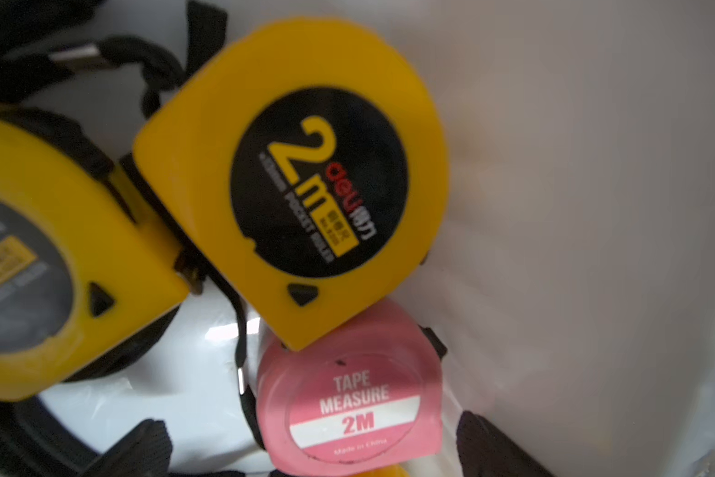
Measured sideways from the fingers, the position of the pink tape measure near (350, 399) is 1.1 cm to the right.
